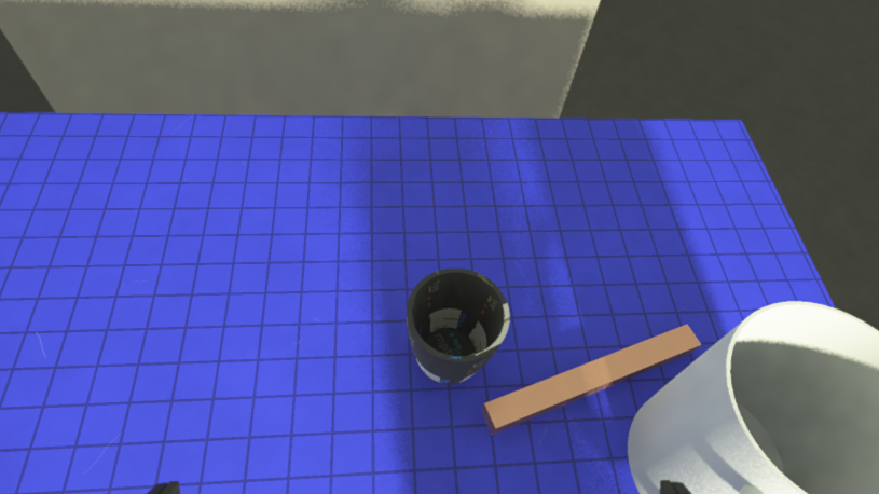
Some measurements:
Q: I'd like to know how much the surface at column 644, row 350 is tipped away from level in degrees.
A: Roughly 0 degrees.
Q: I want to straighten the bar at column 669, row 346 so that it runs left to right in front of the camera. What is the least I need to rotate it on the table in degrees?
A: Roughly 22 degrees.
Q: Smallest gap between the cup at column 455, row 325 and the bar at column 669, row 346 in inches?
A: Roughly 0.6 inches.
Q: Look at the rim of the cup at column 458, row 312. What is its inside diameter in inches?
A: Roughly 1.6 inches.
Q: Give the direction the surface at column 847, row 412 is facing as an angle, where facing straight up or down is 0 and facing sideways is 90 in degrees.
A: Roughly 90 degrees.
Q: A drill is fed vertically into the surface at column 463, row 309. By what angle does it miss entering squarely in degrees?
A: Roughly 80 degrees.
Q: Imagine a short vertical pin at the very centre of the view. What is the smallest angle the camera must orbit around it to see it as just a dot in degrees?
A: Roughly 33 degrees.
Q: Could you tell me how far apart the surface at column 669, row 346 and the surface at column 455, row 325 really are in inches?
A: Roughly 4.4 inches.
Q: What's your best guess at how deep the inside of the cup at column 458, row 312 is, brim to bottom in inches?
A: Roughly 1.9 inches.
